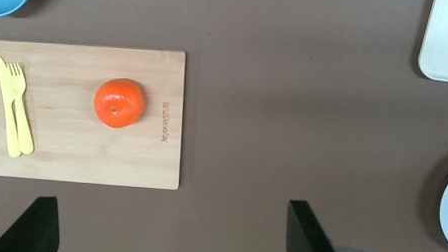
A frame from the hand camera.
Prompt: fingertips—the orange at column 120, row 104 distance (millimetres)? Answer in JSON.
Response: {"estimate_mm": 432}

